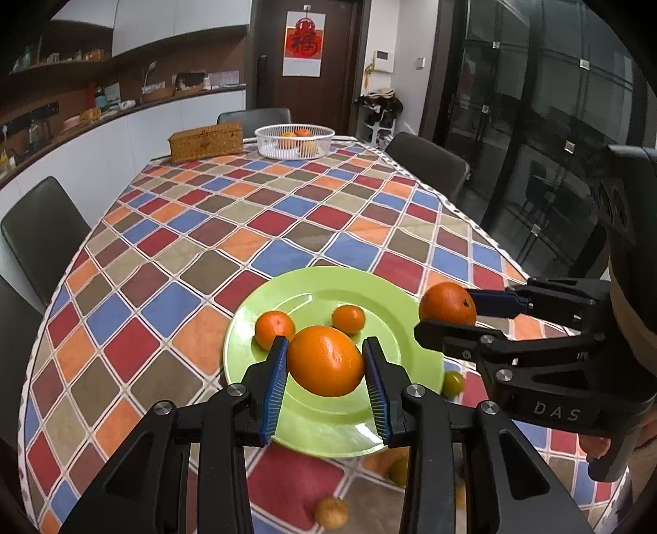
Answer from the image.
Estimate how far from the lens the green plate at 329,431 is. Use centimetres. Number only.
17.9
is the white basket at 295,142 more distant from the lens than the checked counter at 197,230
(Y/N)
Y.
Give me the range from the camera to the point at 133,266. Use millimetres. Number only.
317
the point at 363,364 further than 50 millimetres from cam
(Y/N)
Y.
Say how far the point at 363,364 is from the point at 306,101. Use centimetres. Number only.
240.2
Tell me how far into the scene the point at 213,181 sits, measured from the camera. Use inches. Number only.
21.8
